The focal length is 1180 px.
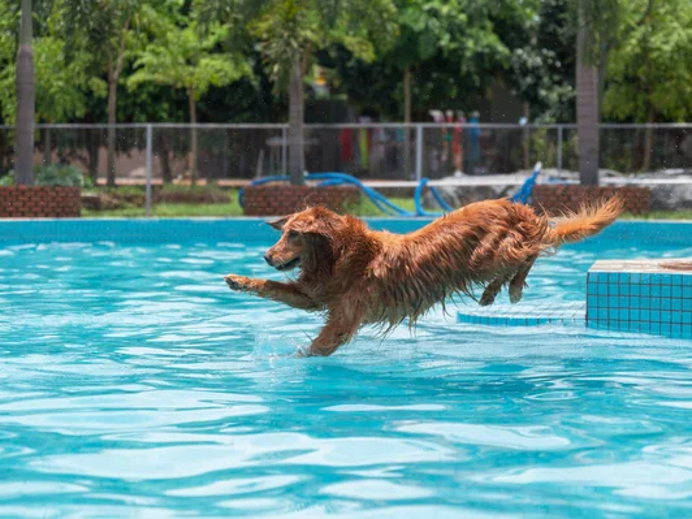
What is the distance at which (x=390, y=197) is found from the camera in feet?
67.5

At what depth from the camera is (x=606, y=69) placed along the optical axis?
85.2ft

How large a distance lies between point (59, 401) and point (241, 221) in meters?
10.9

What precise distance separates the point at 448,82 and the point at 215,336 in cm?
2402

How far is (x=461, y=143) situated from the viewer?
2037 cm

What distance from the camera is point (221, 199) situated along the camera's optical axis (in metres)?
19.3

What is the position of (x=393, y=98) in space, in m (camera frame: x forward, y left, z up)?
(31.61, -1.28, 4.34)

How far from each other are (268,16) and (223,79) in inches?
261

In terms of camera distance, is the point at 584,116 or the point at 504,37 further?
the point at 504,37

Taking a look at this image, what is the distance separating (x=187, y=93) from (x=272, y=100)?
4.26 m

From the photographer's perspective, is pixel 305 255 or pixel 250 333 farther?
pixel 250 333

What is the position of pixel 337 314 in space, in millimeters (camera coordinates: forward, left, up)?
(6681, 48, -310)

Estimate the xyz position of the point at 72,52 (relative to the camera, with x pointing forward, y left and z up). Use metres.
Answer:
(19.50, 4.53, 3.42)

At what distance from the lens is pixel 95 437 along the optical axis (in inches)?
201

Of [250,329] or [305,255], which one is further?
[250,329]

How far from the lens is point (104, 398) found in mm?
5924

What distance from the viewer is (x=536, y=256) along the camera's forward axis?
7206mm

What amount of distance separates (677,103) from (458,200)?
7.81m

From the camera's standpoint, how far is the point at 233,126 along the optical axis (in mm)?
18896

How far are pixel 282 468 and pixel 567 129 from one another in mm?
16369

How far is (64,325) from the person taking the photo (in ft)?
27.9

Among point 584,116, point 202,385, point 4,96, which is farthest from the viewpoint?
point 4,96

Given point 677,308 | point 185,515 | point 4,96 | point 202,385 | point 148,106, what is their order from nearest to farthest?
point 185,515, point 202,385, point 677,308, point 4,96, point 148,106
